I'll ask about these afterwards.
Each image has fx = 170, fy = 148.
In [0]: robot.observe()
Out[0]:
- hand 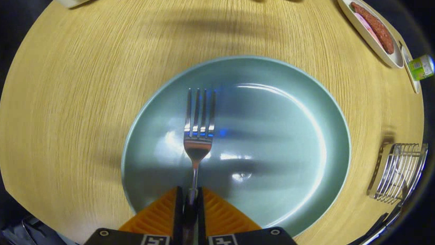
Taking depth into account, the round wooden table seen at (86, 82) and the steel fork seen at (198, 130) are 15.3 cm apart.
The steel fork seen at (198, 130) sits 14.9 cm from the camera.
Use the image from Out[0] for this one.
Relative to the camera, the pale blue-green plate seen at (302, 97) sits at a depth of 15.3 cm.
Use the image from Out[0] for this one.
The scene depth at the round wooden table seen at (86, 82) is 15.7 cm.
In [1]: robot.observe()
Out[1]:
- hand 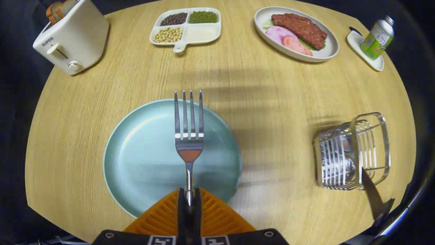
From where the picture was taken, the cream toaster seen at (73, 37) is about 23.3 cm away.
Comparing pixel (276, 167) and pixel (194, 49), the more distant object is pixel (194, 49).
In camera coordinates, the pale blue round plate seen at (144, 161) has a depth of 24.9 cm.
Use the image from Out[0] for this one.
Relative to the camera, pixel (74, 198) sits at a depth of 14.6 cm.
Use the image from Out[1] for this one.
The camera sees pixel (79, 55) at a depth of 28.5 cm.
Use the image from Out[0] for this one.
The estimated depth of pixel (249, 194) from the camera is 15.4 cm.
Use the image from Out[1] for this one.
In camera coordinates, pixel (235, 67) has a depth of 31.3 cm.
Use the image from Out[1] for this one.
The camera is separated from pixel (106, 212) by 22.3 cm.
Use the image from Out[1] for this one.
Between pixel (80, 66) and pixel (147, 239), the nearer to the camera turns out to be pixel (147, 239).
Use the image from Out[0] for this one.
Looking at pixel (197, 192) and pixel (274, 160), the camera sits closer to pixel (197, 192).
